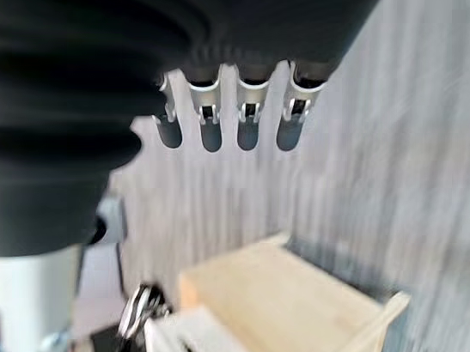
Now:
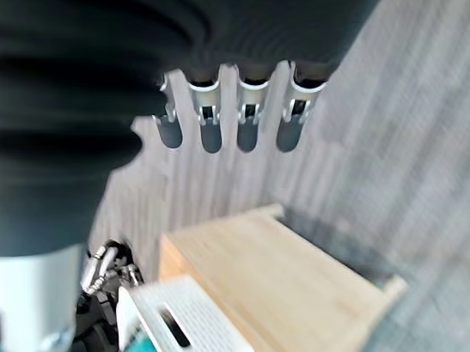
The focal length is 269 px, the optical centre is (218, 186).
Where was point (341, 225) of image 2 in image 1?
[341, 246]
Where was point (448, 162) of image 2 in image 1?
[420, 181]
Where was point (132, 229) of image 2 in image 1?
[162, 270]
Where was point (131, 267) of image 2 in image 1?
[163, 306]
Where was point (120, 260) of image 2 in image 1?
[154, 300]
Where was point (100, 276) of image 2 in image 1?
[136, 318]
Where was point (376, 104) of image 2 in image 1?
[349, 137]
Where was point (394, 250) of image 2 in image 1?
[393, 265]
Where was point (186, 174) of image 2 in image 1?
[202, 213]
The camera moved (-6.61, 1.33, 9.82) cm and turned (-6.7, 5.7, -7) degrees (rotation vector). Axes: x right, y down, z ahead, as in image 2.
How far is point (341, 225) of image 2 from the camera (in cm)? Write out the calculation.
Same point in image 1: (341, 246)
Lens distortion: small
With the camera's turn undone = (341, 246) rotated by (6.7, -5.7, 7) degrees = (302, 224)
Disparity in x = 302 − 341 = -39 px
Pixels from centre = 302 − 218 = 84 px
Depth = (focal length × move right − pixels from centre × move ahead) / disparity = (269 × (-6.61) − 84 × 9.82) / (-39) = (-1778.09 − 824.88) / (-39) = -2602.97 / (-39) = 66.7 cm
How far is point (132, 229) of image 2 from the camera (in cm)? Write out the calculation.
Same point in image 1: (162, 270)
Lens distortion: small
With the camera's turn undone = (162, 270) rotated by (6.7, -5.7, 7) degrees = (127, 229)
Disparity in x = 127 − 132 = -5 px, too small to triangulate
Estimated depth ≈ 160.6 cm
